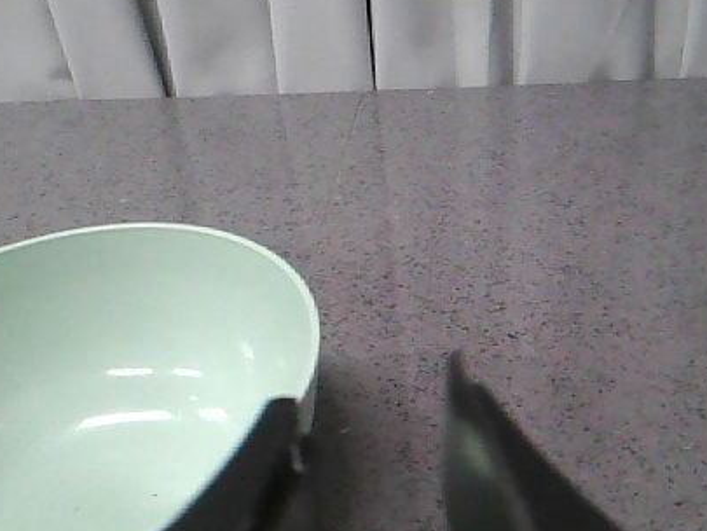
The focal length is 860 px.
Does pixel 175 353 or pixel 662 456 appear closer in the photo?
pixel 662 456

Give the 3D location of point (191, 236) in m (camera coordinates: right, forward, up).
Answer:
(-0.074, 0.394, 0.013)

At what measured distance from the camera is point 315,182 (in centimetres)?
63.5

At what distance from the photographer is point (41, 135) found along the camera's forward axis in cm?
75.2

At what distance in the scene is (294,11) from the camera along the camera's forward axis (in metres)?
0.74

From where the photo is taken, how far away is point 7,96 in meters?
0.83

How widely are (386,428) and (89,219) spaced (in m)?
0.31

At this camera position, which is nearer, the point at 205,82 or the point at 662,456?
the point at 662,456

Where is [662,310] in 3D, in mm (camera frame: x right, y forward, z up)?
(169, 471, -24)

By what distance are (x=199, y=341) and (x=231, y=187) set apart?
0.25 meters

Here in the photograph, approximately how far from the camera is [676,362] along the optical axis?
1.429 ft

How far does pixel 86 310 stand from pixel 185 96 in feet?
1.42

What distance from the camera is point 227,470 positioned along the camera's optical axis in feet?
0.30

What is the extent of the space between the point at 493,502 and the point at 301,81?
0.73m

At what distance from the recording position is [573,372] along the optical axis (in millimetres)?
437

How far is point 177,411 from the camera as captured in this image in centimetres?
41.2

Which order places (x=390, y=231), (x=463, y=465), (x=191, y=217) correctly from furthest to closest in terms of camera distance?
(x=191, y=217), (x=390, y=231), (x=463, y=465)

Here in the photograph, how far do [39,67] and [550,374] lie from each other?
58.9 centimetres

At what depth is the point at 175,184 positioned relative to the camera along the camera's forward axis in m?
0.65

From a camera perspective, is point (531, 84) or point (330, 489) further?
point (531, 84)

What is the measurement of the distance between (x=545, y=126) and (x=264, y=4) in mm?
274

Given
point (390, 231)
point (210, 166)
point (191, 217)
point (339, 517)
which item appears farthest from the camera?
point (210, 166)

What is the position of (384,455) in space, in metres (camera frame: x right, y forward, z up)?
(0.015, 0.402, -0.087)
